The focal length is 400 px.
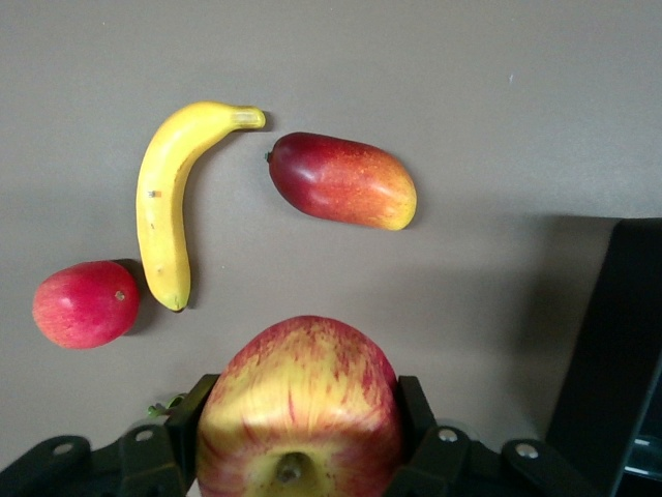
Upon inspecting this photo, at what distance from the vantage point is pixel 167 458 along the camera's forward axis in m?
0.097

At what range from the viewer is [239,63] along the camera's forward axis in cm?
34.2

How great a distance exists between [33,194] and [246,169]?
8.30 inches

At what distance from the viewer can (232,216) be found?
36.4cm

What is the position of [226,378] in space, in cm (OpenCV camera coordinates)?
(-3.5, 4.0, 12.8)

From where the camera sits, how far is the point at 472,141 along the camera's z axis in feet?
1.092

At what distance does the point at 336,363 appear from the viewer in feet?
0.399

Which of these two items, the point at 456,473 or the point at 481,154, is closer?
the point at 456,473

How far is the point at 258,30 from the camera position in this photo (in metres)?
0.336

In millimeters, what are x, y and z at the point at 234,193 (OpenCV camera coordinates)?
(-90, -54, 360)

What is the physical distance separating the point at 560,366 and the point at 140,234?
384 millimetres

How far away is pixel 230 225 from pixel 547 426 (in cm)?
34.4

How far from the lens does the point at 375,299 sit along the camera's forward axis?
1.188ft

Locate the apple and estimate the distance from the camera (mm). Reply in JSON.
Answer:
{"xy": [300, 410], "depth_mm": 110}

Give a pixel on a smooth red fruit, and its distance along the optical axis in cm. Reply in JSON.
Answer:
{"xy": [84, 304], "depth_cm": 31.9}

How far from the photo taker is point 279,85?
341mm

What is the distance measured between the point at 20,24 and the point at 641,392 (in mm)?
568

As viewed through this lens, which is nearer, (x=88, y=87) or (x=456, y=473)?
(x=456, y=473)

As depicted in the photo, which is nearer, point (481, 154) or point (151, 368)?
point (481, 154)
